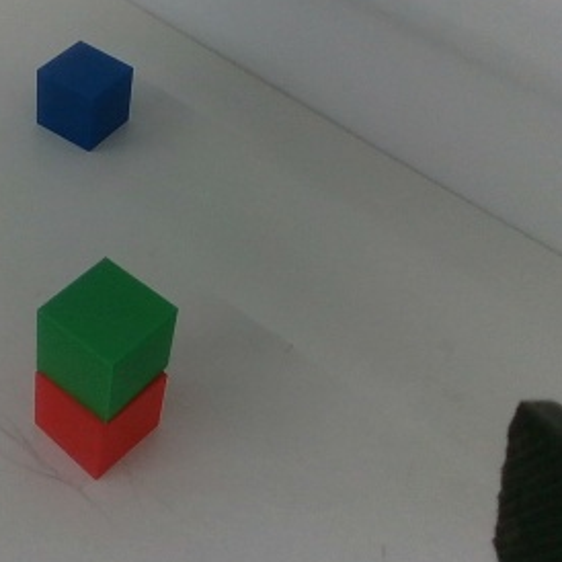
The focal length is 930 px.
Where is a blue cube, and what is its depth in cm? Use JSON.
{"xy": [85, 78], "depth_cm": 68.1}
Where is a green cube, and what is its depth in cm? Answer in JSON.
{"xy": [107, 320], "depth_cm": 45.0}
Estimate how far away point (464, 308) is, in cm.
64.3
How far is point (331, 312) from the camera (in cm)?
62.5
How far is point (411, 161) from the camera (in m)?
0.74
